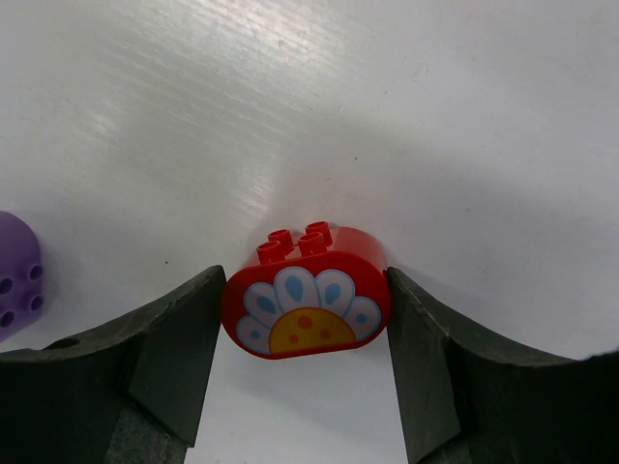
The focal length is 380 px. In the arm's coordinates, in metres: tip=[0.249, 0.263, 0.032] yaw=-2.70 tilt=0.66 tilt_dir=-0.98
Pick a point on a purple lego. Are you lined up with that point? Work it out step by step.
Purple lego: at (20, 250)
Spot straight below the gripper: (303, 277)
Offset right in the image ≈ -0.132 m
Offset up in the image ≈ 0.005 m
Image right, in the arm's axes = (cos(yaw), sin(yaw)) = (cos(-2.70), sin(-2.70)) = (-0.904, -0.427)
Image up, in the arm's axes = (-sin(yaw), cos(yaw)) = (0.427, -0.904)
Move = offset right × image right + offset up × image up = -0.132 × (-0.904, -0.427) + 0.005 × (0.427, -0.904) = (0.121, 0.052) m
Target = tip + move = (0.249, 0.263) + (0.121, 0.052) = (0.370, 0.315) m
Distance to move = √(0.121² + 0.052²) = 0.132 m
Lined up (within 0.02 m)? 0.132 ≥ 0.02, so no
